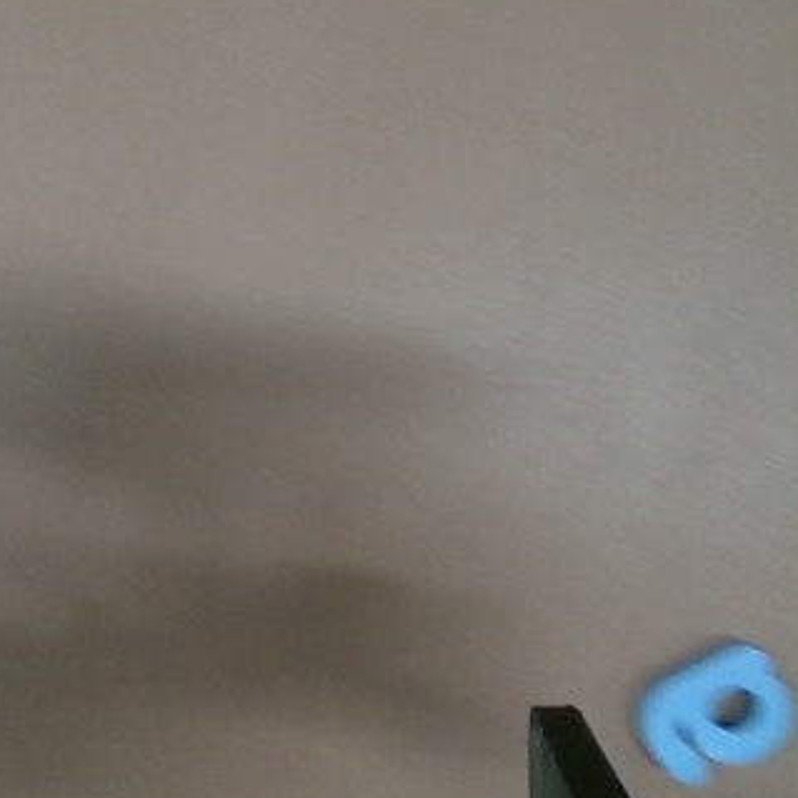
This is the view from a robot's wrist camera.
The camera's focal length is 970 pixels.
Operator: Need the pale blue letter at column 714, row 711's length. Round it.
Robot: 4 centimeters
